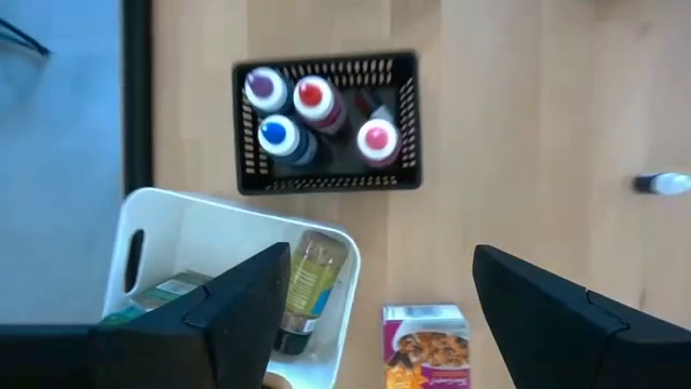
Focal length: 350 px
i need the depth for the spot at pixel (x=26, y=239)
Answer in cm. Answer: About 108.2 centimetres.
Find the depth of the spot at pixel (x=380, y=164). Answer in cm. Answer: About 26.8 centimetres.
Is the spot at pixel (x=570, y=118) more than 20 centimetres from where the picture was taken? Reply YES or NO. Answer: YES.
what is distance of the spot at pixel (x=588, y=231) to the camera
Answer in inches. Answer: About 12.8 inches.
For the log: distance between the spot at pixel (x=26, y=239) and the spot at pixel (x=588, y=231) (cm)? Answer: About 145.1 centimetres.
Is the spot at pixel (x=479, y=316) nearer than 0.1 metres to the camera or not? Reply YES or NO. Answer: NO.
